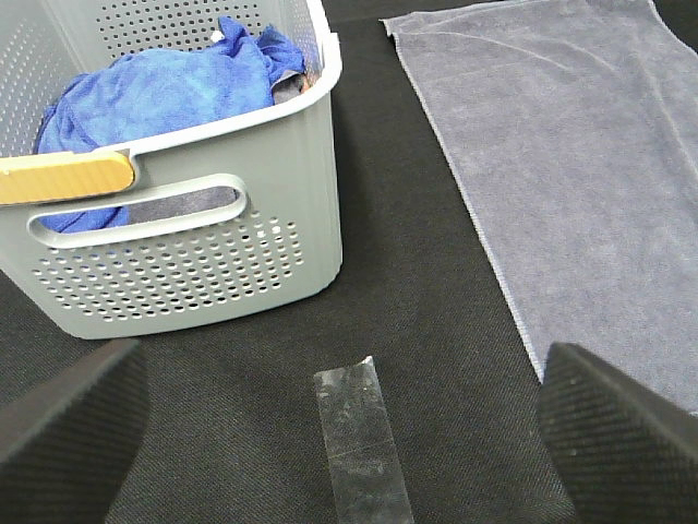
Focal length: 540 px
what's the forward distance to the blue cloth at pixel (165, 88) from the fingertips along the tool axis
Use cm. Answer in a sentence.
In the gripper's forward direction, the gap from the tips to the blue cloth at pixel (165, 88) measures 35.3 cm.

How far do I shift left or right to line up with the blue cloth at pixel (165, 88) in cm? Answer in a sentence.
The sideways correction needed to align the end effector with the blue cloth at pixel (165, 88) is 14.2 cm to the left.

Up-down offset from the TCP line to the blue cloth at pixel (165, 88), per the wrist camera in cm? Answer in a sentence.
Looking through the wrist camera, the vertical separation between the gripper's forward line and the blue cloth at pixel (165, 88) is 2.9 cm up.

